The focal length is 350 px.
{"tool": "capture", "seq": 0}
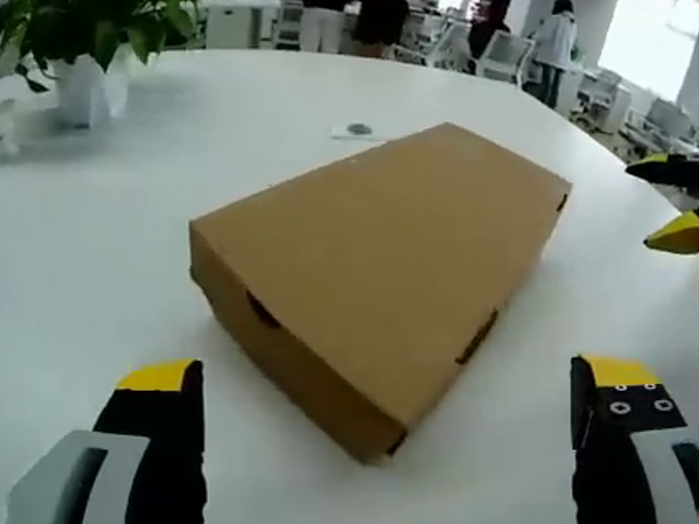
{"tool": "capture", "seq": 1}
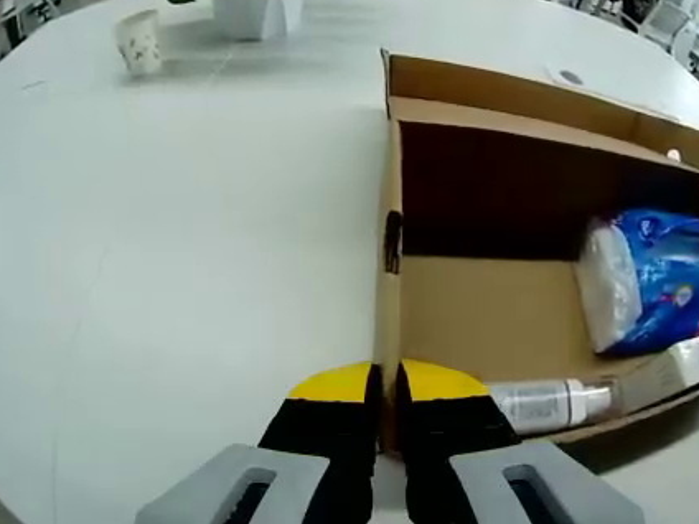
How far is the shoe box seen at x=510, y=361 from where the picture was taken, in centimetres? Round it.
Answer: about 19 centimetres
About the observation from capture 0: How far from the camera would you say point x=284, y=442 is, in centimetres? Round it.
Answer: about 19 centimetres
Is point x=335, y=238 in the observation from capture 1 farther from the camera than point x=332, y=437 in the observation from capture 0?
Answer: yep
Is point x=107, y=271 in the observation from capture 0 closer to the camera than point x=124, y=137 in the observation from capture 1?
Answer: yep
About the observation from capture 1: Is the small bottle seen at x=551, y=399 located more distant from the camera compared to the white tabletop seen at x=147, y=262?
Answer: nope
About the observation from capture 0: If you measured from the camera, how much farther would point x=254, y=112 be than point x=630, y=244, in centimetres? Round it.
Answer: about 14 centimetres
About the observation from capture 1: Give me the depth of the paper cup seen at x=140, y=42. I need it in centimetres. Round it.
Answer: about 32 centimetres
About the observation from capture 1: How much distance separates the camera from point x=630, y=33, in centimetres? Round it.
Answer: about 65 centimetres
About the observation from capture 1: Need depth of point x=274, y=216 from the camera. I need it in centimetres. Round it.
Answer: about 25 centimetres
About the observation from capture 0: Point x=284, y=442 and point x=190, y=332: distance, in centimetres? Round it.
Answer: about 10 centimetres
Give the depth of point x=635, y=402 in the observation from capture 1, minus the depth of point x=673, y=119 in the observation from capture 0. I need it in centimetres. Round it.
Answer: -229 centimetres
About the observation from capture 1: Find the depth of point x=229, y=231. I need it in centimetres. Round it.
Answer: about 24 centimetres
